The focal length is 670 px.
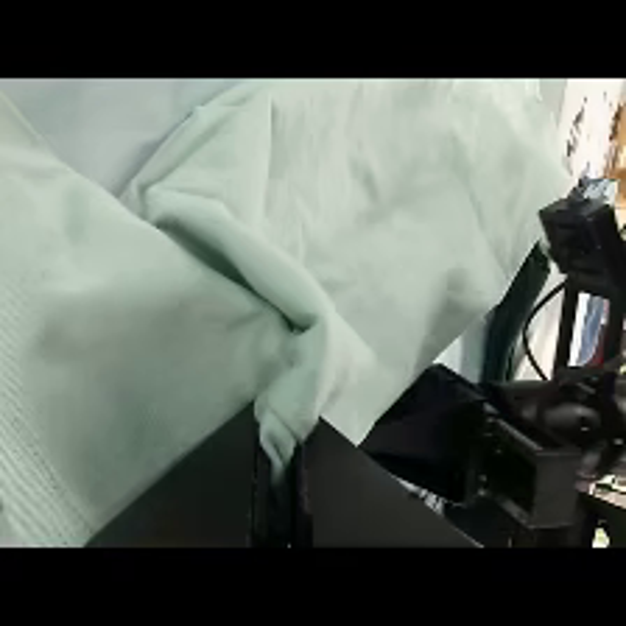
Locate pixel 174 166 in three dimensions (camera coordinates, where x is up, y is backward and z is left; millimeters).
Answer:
(52, -221, 39)

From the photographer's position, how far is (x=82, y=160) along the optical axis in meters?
0.201

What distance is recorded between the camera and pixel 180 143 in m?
0.224

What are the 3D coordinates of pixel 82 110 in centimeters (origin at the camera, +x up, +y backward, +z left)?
(6.3, -19.6, 6.1)

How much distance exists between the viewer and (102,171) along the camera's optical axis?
208mm

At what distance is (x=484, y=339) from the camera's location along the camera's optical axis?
68.9cm

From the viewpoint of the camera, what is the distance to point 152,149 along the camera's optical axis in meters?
0.225

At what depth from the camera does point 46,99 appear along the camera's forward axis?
18.5 centimetres

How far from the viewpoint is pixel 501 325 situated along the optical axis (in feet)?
2.240

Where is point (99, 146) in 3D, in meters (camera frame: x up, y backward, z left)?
(0.054, -0.205, 0.059)

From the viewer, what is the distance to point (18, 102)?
0.178 m

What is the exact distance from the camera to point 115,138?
210 mm
